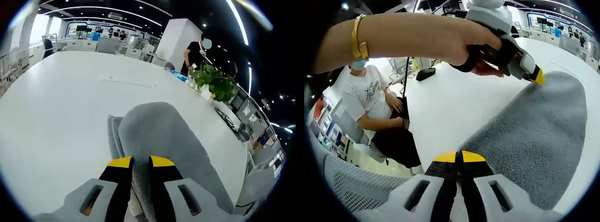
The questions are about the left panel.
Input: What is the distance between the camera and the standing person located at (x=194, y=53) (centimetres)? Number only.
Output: 134.1
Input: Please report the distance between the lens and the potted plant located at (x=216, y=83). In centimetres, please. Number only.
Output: 57.6
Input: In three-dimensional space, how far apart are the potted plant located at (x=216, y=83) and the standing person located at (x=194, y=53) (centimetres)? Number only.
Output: 117.3
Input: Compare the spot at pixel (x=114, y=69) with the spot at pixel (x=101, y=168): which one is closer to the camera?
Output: spot at pixel (x=101, y=168)
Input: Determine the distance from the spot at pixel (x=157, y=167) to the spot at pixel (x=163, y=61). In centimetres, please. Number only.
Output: 375.2
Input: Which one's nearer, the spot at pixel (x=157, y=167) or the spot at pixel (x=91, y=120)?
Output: spot at pixel (x=157, y=167)
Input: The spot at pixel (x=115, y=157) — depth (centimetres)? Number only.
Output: 14.0
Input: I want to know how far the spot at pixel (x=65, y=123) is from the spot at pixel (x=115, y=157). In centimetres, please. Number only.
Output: 11.5
